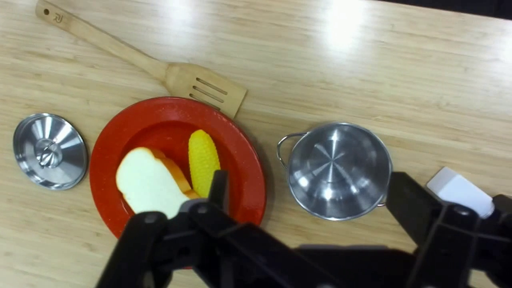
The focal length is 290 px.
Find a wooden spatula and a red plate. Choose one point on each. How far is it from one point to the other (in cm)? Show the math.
Wooden spatula: pixel (192, 78), depth ≈ 38.4 cm
Red plate: pixel (248, 176), depth ≈ 40.7 cm
Offset across the image ≈ 15.0 cm
Depth offset = 40.7 − 38.4 = 2.3 cm
Distance = √(offset across the image² + depth offset²) = √(15.0² + 2.3²) = 15.2 cm
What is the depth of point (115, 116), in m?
0.405
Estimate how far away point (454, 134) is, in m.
0.367
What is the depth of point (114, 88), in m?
0.406
